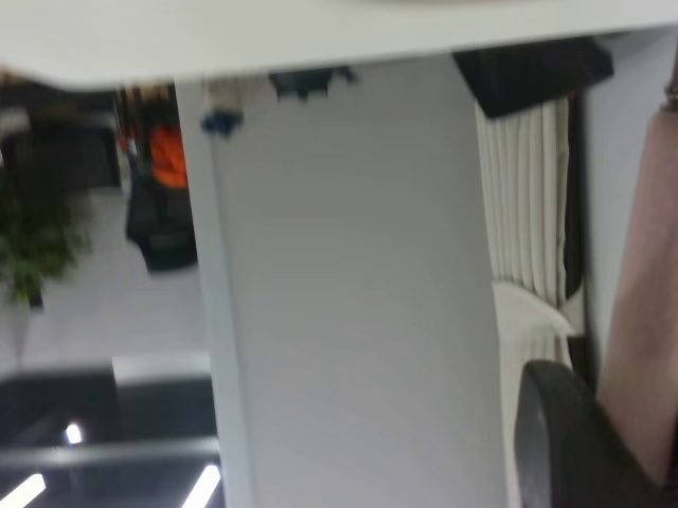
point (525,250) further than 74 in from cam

Nope.

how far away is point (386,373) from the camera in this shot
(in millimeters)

1451 mm.

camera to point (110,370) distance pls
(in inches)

171.2 in.

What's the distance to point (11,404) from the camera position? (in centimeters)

450.3 cm.

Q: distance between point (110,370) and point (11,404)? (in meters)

0.793 m.

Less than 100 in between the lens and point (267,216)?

Yep.

